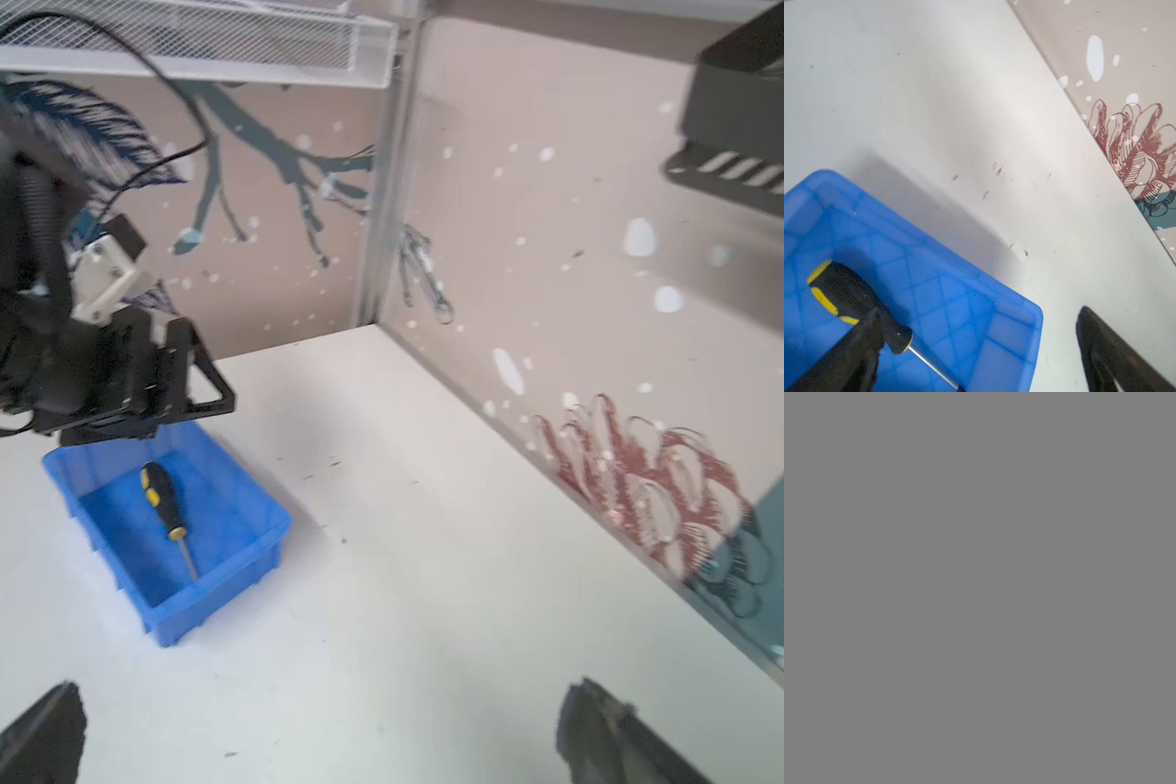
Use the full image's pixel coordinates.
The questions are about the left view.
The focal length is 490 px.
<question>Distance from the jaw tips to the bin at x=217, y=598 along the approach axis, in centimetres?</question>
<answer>Roughly 23.1 cm</answer>
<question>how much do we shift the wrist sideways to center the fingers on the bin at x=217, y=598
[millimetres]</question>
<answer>Left: 85 mm</answer>
